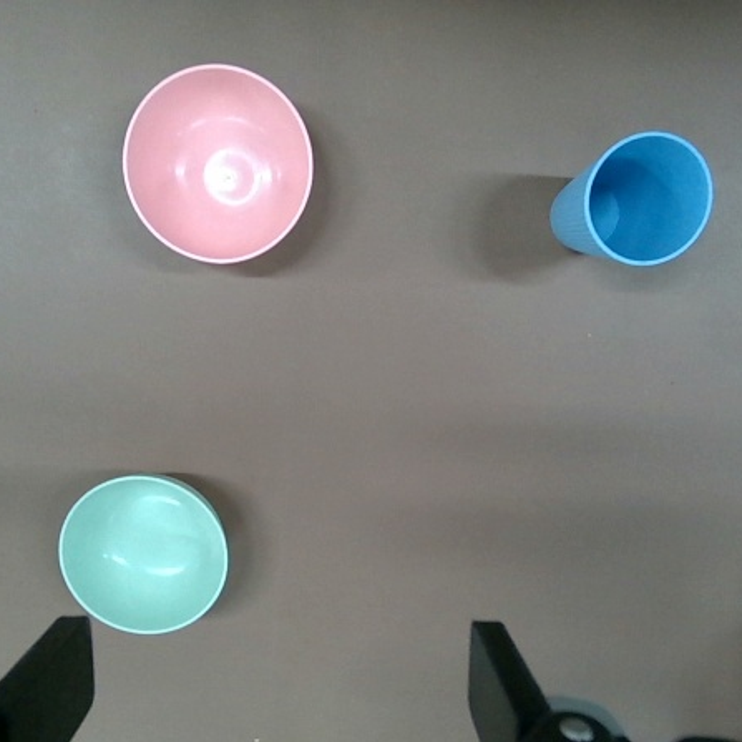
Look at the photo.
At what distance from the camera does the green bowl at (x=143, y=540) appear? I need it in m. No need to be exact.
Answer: The distance from the camera to the green bowl at (x=143, y=540) is 0.56 m.
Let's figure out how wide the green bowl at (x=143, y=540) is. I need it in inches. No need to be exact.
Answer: The green bowl at (x=143, y=540) is approximately 5 in in width.
